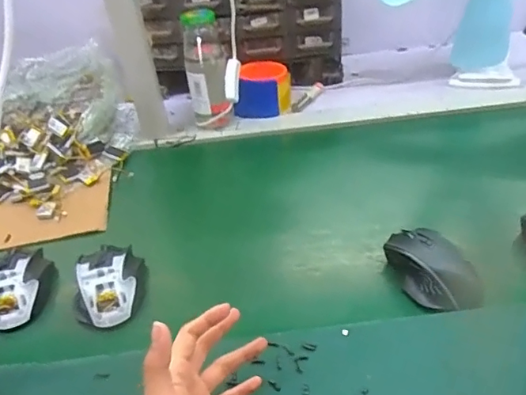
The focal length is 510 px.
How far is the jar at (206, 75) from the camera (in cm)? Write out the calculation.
Endpoints: (200, 8), (212, 129)
True size ≈ 18.5 cm
Size in the image = √((212 - 200)² + (129 - 8)²) = 122 px
Distance from the camera = focal length × true size / size in the image = 510 × 18.5 / 122 = 77.3 cm
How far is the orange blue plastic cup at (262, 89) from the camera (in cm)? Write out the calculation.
Endpoints: (262, 60), (262, 118)
True size ≈ 9.5 cm
Size in the image = 118 - 60 = 58 px
Distance from the camera = focal length × true size / size in the image = 510 × 9.5 / 58 = 83.5 cm
